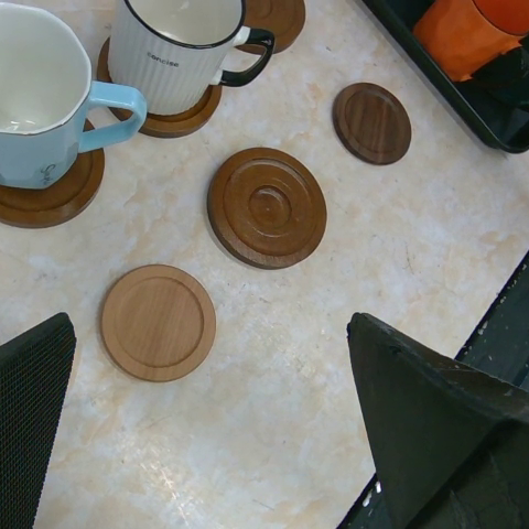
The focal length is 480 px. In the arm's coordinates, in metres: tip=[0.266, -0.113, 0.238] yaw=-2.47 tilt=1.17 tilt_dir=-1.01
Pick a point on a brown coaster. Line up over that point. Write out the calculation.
Brown coaster: pixel (266, 193)
Where the gripper would land: (135, 372)
Error right in the image ~ 0.107 m
Error up in the image ~ 0.156 m
Image right, in the arm's axes = (cos(yaw), sin(yaw)) = (cos(-2.47), sin(-2.47)) = (-0.783, -0.622)
Image up, in the arm's axes = (-sin(yaw), cos(yaw)) = (0.622, -0.783)
Move = error right * image right + error up * image up = 0.107 * (-0.783, -0.622) + 0.156 * (0.622, -0.783) = (0.013, -0.189) m
New position = tip + move = (0.266, -0.113) + (0.013, -0.189) = (0.279, -0.302) m
Distance to move = sqrt(0.013**2 + (-0.189)**2) = 0.189 m
Lined up before moving (within 0.02 m)? 0.189 >= 0.02, so no
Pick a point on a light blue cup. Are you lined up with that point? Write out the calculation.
Light blue cup: pixel (9, 60)
Where the gripper would land: (135, 372)
Error right in the image ~ -0.097 m
Error up in the image ~ 0.185 m
Image right, in the arm's axes = (cos(yaw), sin(yaw)) = (cos(-2.47), sin(-2.47)) = (-0.783, -0.622)
Image up, in the arm's axes = (-sin(yaw), cos(yaw)) = (0.622, -0.783)
Move = error right * image right + error up * image up = -0.097 * (-0.783, -0.622) + 0.185 * (0.622, -0.783) = (0.191, -0.085) m
New position = tip + move = (0.266, -0.113) + (0.191, -0.085) = (0.457, -0.198) m
Distance to move = sqrt(0.191**2 + (-0.085)**2) = 0.209 m
Lined up (within 0.02 m)? 0.209 >= 0.02, so no
